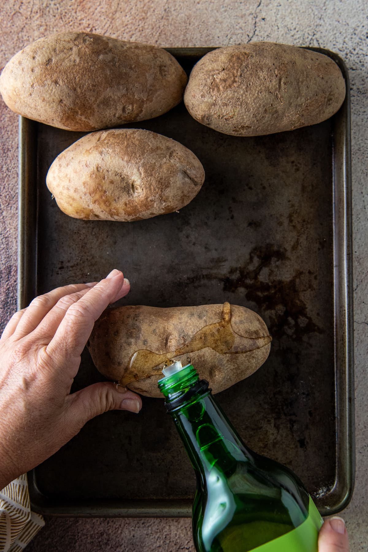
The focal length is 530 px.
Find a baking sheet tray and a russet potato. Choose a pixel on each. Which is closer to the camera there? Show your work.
Baking sheet tray: pixel (213, 260), depth ~ 39.4 cm
Russet potato: pixel (181, 340), depth ~ 35.1 cm
Comparison: 35.1 < 39.4
Closer to the camera: russet potato
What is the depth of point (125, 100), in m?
0.37
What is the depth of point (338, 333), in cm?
39.0
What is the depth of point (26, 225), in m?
0.39
